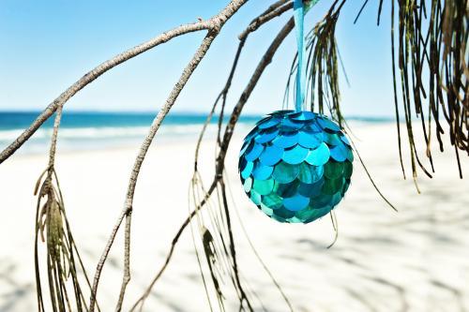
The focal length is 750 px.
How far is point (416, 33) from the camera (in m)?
0.522
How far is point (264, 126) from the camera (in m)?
0.543
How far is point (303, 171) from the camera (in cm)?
52.7
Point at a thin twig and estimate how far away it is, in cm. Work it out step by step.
Pixel: (224, 142)
Opposite edges: (134, 308), (292, 19)
Span in the image = sqrt((292 - 134)^2 + (308 - 19)^2) = 329 px
True span: about 27.2 cm
Depth = focal length * true span / span in the image = 750 * 27.2 / 329 = 62.0 cm
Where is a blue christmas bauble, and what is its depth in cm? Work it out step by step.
Pixel: (295, 166)
Opposite edges: (239, 173), (353, 156)
Span in the image = sqrt((353 - 239)^2 + (173 - 156)^2) = 115 px
True span: about 8.2 cm
Depth = focal length * true span / span in the image = 750 * 8.2 / 115 = 53.5 cm
